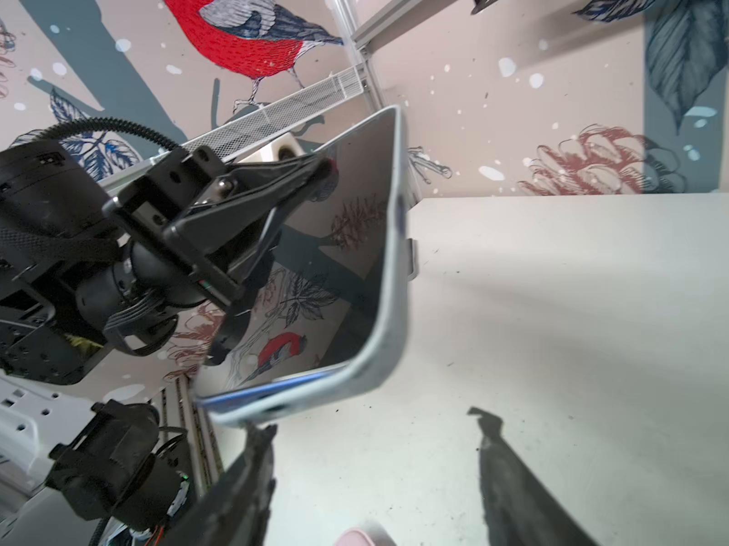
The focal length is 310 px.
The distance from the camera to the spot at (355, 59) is 0.763 meters.
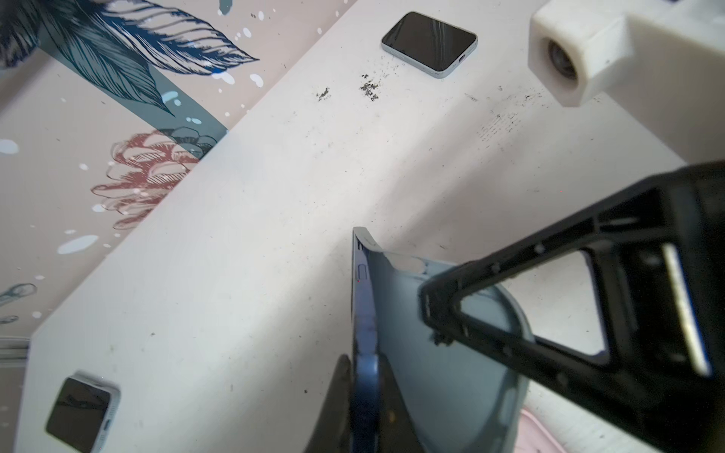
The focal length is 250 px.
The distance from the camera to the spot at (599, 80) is 0.088 meters.
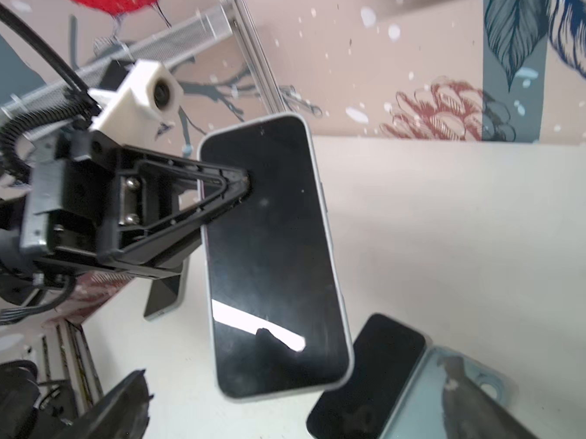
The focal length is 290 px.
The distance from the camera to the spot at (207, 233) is 0.177 meters.
